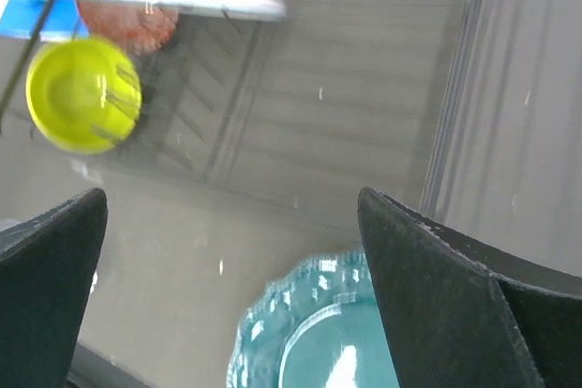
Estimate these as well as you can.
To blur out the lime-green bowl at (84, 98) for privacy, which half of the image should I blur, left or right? Left
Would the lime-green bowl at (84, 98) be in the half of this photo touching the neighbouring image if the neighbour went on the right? No
